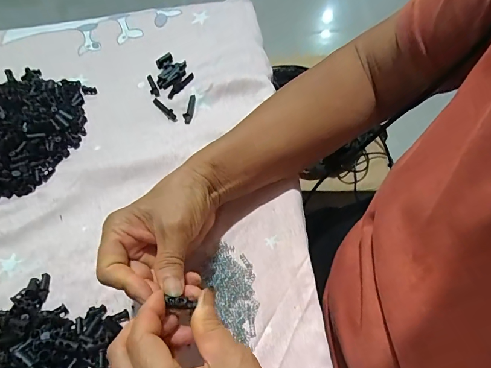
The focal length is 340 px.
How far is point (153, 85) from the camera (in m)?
0.411
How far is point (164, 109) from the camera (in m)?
0.395
